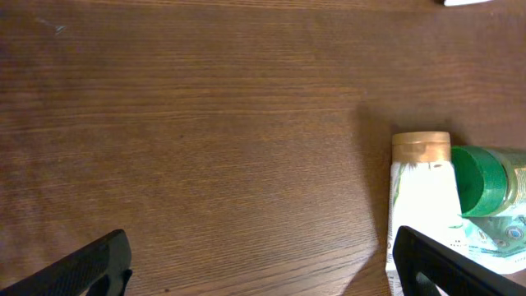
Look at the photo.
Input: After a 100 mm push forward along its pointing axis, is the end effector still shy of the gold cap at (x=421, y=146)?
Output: yes
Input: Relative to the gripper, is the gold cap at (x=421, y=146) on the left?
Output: no
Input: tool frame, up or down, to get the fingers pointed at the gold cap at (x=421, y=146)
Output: down
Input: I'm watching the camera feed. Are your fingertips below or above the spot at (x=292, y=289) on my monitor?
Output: above
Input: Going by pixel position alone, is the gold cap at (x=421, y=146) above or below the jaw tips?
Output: above
